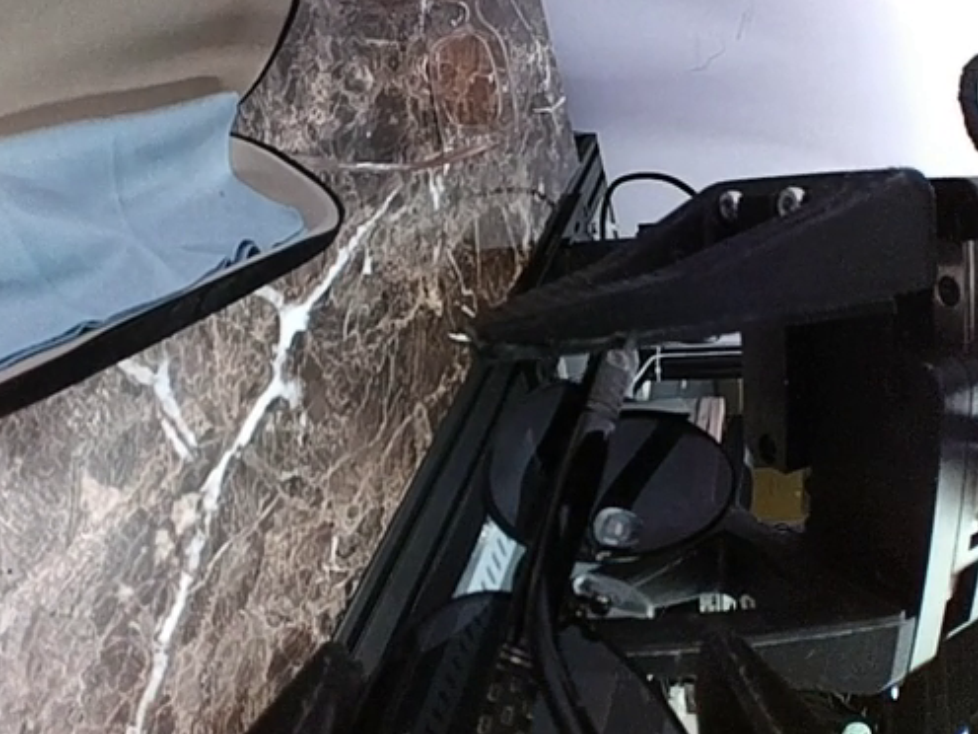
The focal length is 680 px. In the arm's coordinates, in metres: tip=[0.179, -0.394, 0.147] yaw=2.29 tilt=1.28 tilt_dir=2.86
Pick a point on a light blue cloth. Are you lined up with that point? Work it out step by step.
Light blue cloth: at (48, 233)
Where the gripper would land, going straight down: (536, 673)
Gap right in the image ≈ -0.019 m
Gap up in the image ≈ 0.077 m
Image right, in the arm's axes = (cos(yaw), sin(yaw)) = (cos(2.29), sin(2.29)) = (-0.659, 0.752)
Image up, in the arm's axes = (-sin(yaw), cos(yaw)) = (-0.752, -0.659)
Move = gap right × image right + gap up × image up = -0.019 × (-0.659, 0.752) + 0.077 × (-0.752, -0.659) = (-0.045, -0.065) m
Goal = tip + move = (0.179, -0.394) + (-0.045, -0.065) = (0.134, -0.459) m
Length of the move = √((-0.045)² + (-0.065)²) = 0.079 m
Lined up (within 0.02 m)? 0.079 ≥ 0.02, so no
